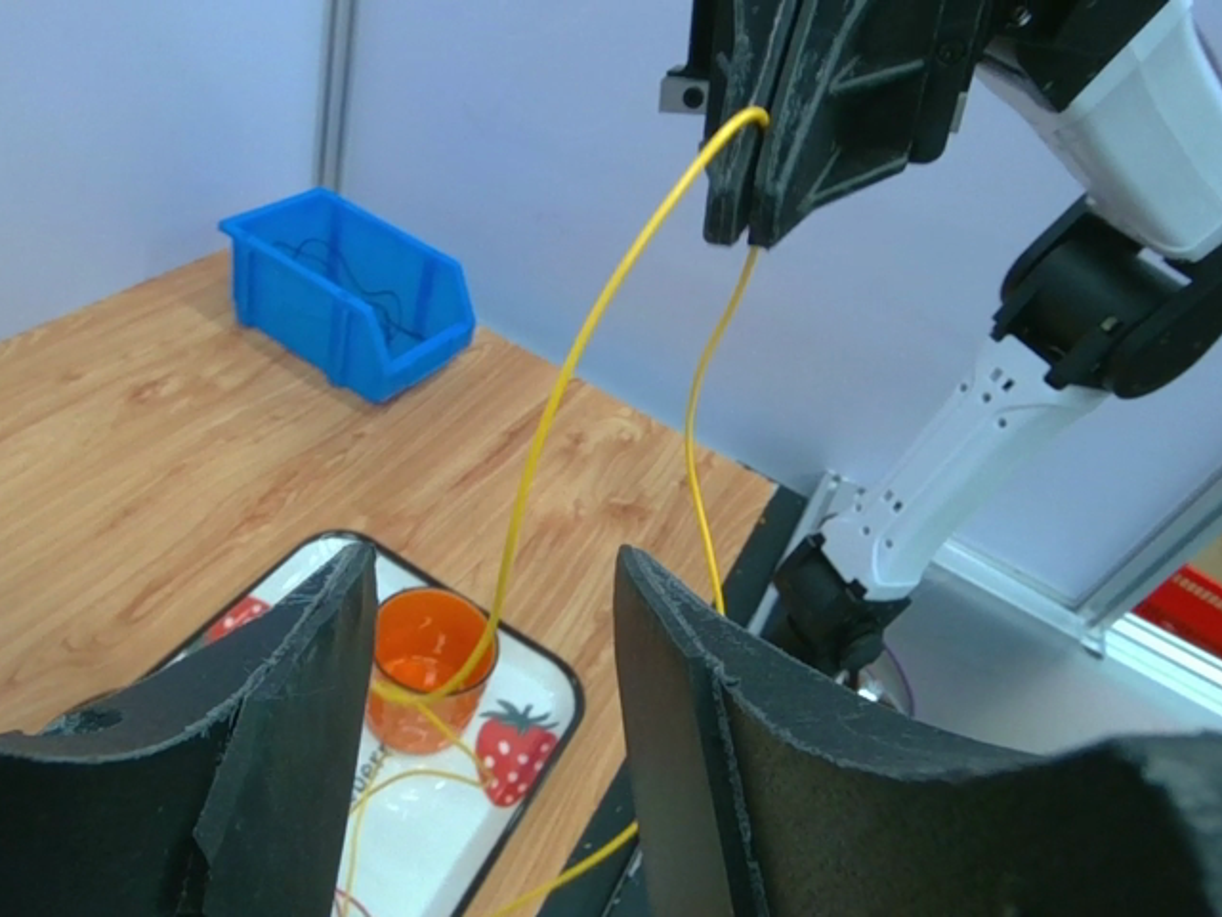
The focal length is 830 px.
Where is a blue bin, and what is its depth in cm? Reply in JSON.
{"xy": [400, 316], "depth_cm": 94.9}
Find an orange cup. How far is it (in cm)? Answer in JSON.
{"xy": [426, 625], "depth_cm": 59.4}
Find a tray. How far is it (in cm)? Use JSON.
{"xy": [438, 830], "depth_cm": 54.8}
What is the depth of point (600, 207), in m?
0.918
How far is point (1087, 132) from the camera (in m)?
0.348
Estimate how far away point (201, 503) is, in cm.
71.3
